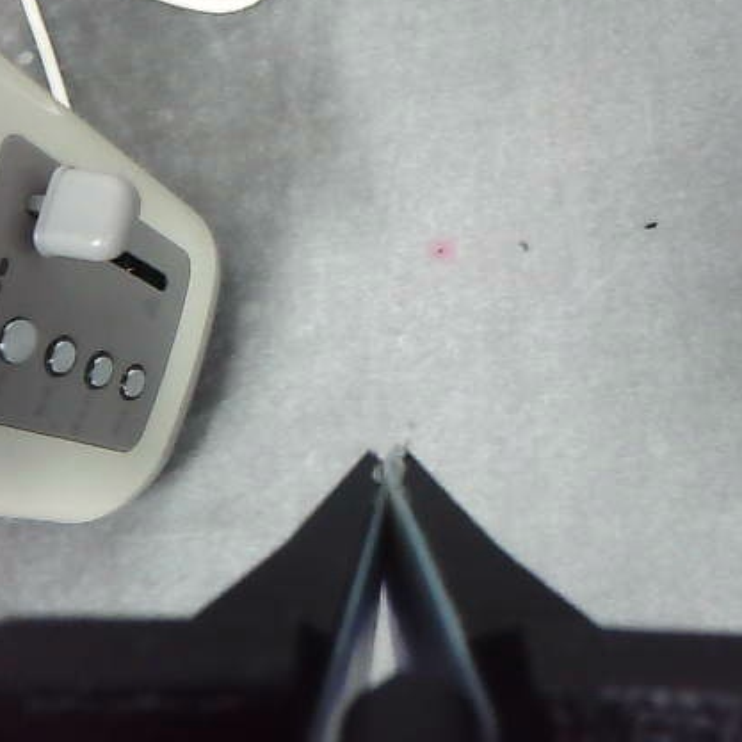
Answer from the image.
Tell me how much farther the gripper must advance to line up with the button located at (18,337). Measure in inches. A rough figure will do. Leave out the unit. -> 4
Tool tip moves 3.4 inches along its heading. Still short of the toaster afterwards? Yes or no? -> yes
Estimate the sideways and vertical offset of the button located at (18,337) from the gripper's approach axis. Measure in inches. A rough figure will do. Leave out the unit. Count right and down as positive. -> [-5, 1]
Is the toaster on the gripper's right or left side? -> left
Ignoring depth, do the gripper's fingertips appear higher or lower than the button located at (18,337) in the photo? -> lower
